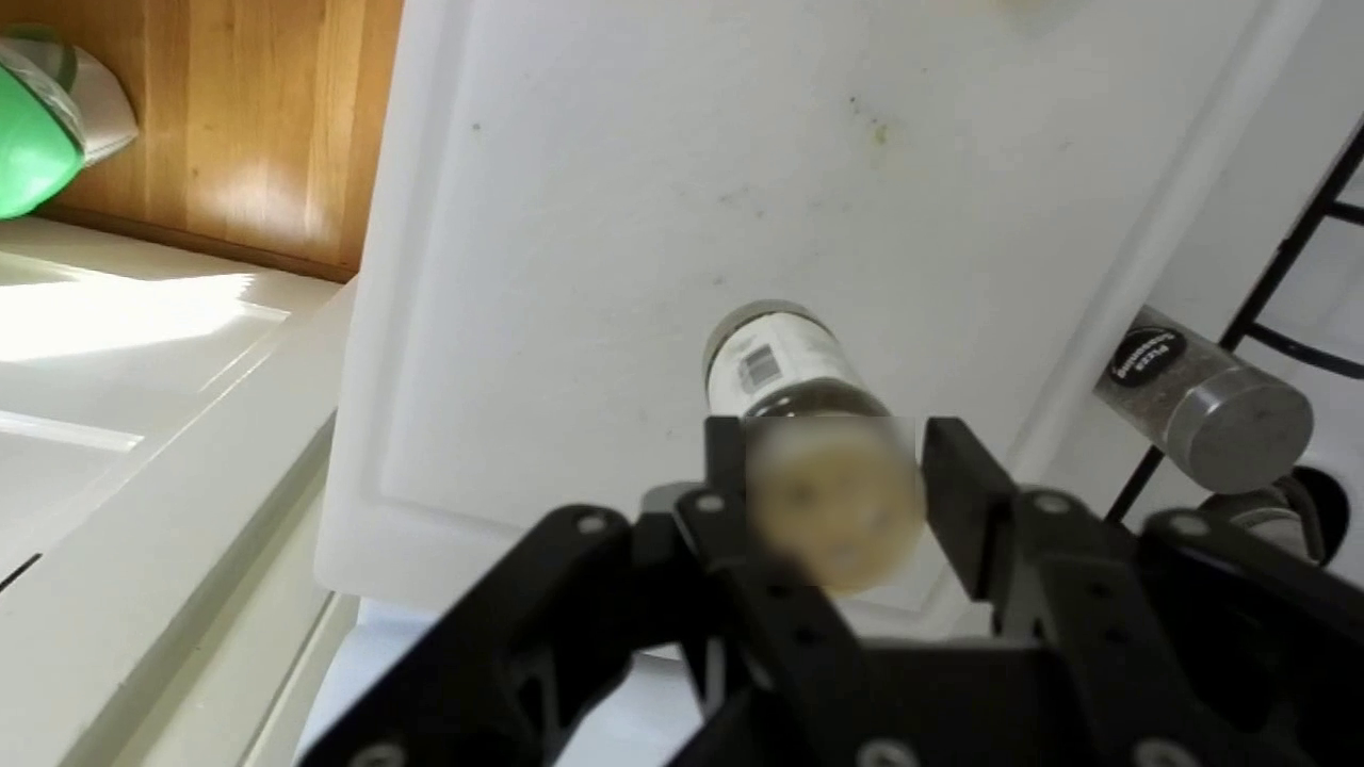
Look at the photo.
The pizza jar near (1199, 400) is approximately 4.4 cm in width.
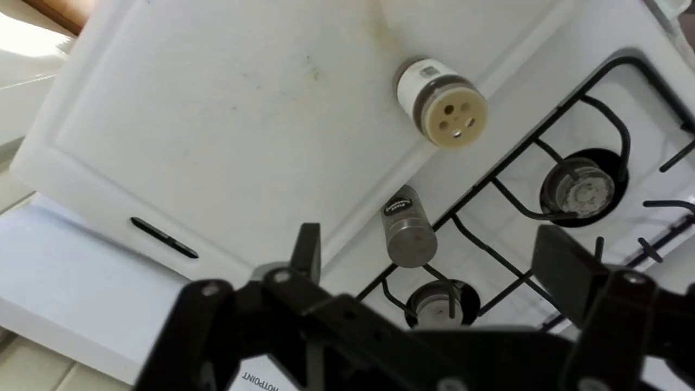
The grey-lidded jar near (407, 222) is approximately 4.0 cm in width.
